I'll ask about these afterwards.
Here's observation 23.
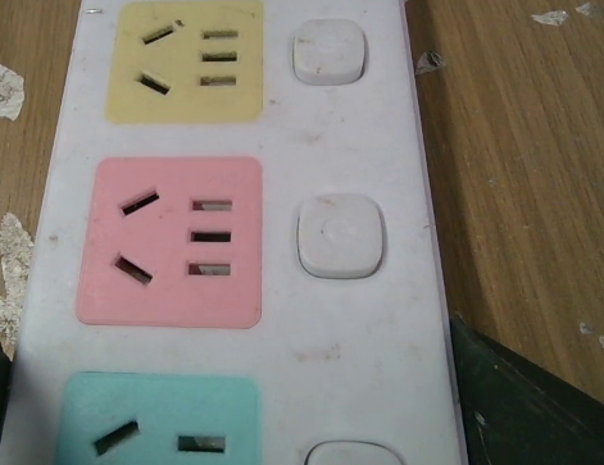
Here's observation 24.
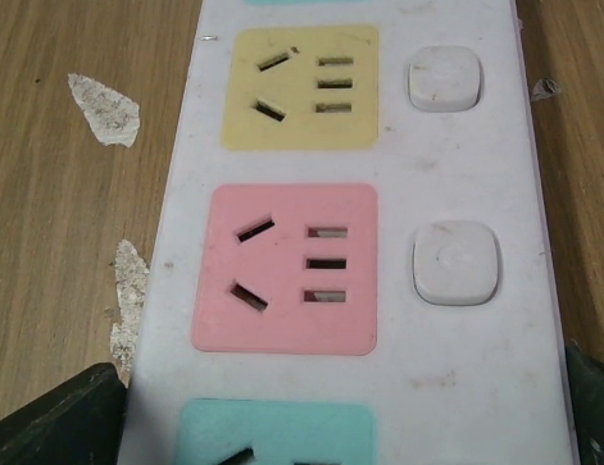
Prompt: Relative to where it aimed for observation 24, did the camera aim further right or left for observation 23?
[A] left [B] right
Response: [B] right

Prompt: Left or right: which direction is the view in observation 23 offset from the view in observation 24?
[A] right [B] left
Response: [A] right

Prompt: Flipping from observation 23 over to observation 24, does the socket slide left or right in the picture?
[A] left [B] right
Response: [B] right

